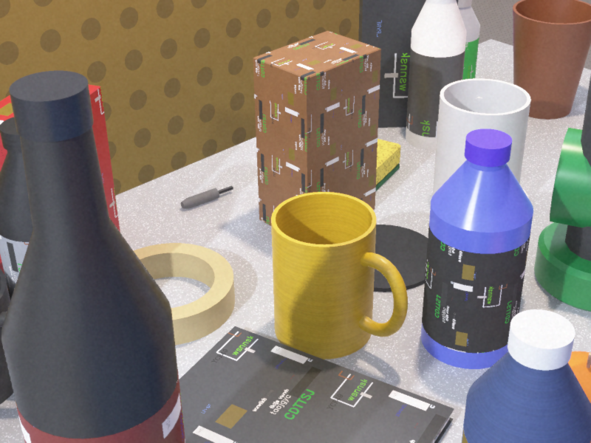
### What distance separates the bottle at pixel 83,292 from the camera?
around 382 millimetres

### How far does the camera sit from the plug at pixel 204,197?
around 866 millimetres

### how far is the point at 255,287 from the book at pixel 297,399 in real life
around 149 millimetres

